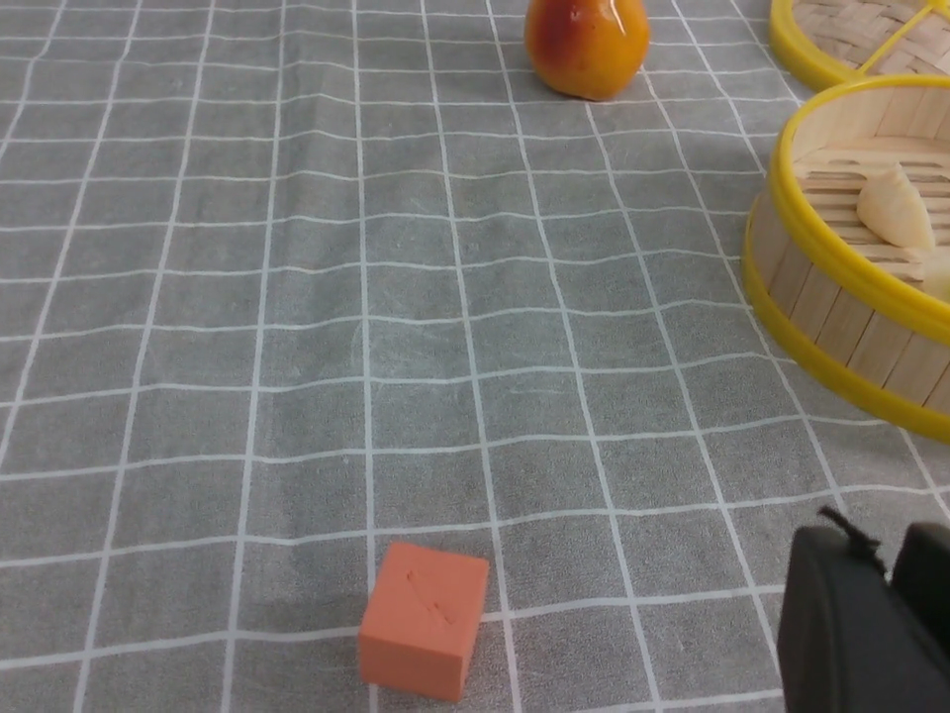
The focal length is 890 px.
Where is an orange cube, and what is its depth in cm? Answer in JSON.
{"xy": [424, 612], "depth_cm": 28.9}
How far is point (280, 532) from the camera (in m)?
0.35
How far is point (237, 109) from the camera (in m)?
0.54
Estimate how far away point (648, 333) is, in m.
0.44
